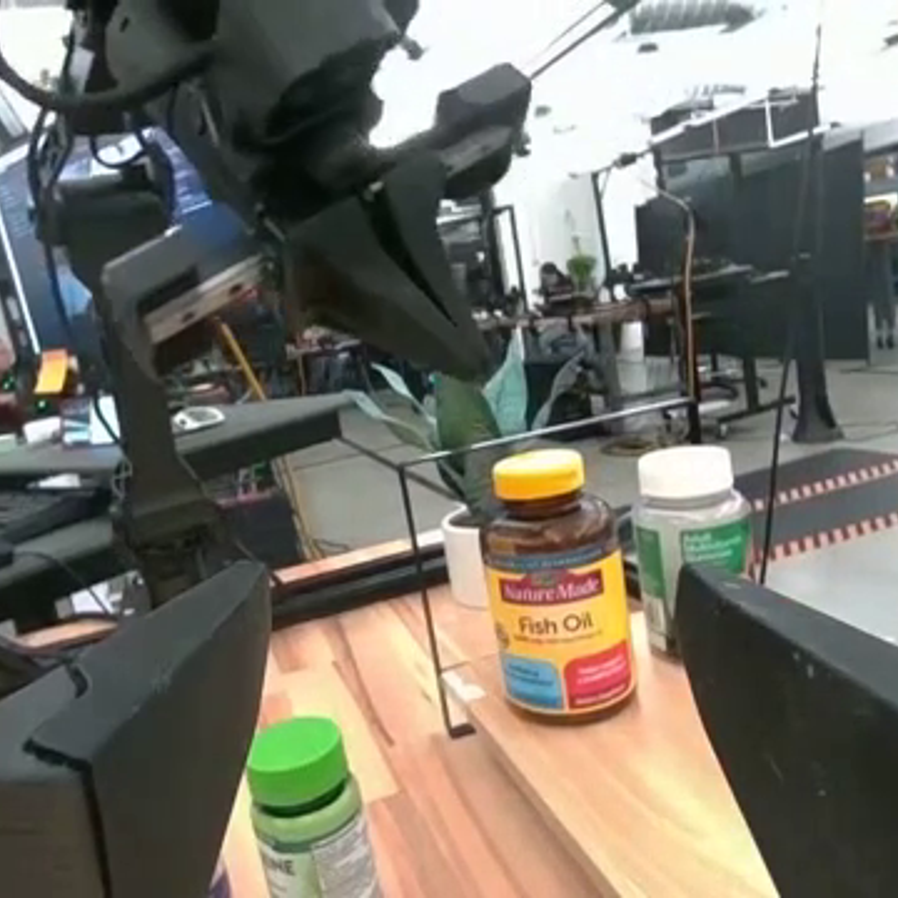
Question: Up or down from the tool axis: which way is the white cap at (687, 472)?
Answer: down

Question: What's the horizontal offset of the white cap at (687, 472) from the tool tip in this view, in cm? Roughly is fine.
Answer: right by 14 centimetres

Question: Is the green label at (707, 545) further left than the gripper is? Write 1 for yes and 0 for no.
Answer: 0

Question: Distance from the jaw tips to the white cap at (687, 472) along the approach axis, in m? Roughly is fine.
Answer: roughly 0.32 metres

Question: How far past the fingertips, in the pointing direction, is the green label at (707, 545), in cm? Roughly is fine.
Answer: roughly 30 centimetres

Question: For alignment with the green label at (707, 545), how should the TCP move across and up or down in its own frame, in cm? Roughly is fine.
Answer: right by 15 centimetres / down by 14 centimetres

